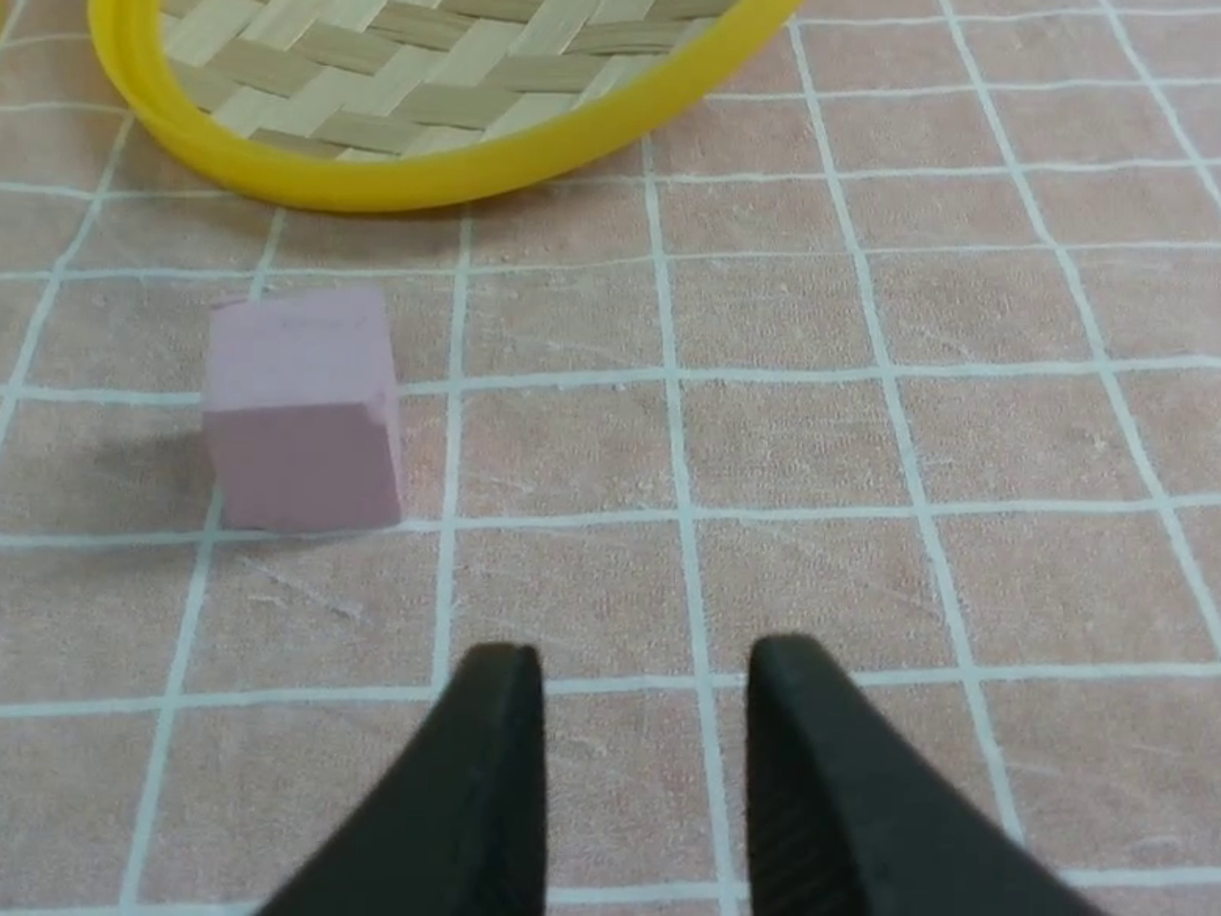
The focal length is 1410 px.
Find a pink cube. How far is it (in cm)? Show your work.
Location: (299, 350)
Endpoints: (291, 297), (311, 532)
Size in the image = sqrt((311 - 291)**2 + (532 - 297)**2) = 236 px
Actual size ~ 4.7 cm
Distance from the camera = focal length * actual size / size in the image = 1410 * 4.7 / 236 = 28.1 cm
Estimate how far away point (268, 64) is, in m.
0.406
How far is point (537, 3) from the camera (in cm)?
40.2
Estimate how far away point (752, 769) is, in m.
0.110
